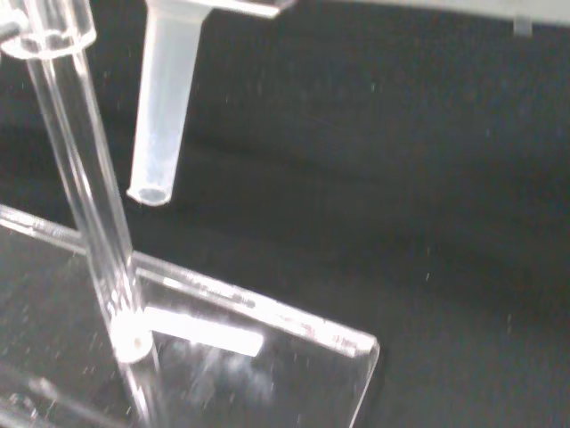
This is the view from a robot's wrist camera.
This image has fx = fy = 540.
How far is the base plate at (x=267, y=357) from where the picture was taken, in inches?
About 9.6 inches.
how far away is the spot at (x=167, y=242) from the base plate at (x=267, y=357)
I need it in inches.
About 3.8 inches.
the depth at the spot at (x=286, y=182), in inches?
About 13.8 inches.
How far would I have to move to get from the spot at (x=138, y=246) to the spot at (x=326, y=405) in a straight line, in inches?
About 5.4 inches.
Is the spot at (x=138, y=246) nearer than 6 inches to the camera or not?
No.
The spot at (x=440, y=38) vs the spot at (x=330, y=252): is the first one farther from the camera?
Yes.
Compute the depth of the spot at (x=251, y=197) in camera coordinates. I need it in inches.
About 13.3 inches.
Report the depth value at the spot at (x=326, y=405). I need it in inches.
About 8.9 inches.
